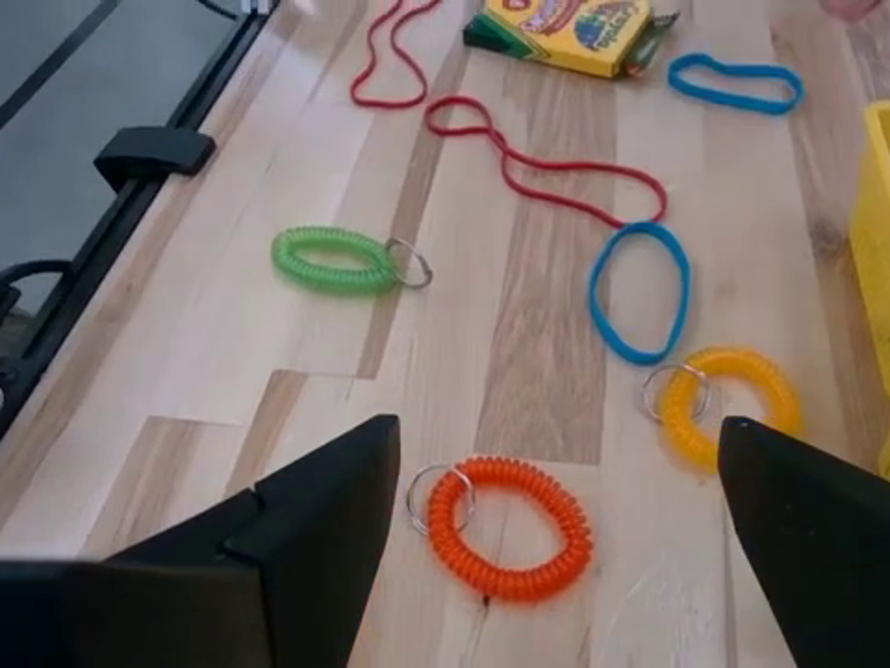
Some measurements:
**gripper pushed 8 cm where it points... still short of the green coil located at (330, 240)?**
yes

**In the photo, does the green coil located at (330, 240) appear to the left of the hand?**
yes

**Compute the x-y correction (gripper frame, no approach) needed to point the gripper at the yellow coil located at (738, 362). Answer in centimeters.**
7.9 cm right, then 3.5 cm down

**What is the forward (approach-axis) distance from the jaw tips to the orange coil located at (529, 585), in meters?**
0.054 m

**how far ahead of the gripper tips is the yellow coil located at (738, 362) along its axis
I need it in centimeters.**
11.6 cm

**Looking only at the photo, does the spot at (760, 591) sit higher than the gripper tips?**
no

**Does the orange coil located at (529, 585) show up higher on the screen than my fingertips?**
no

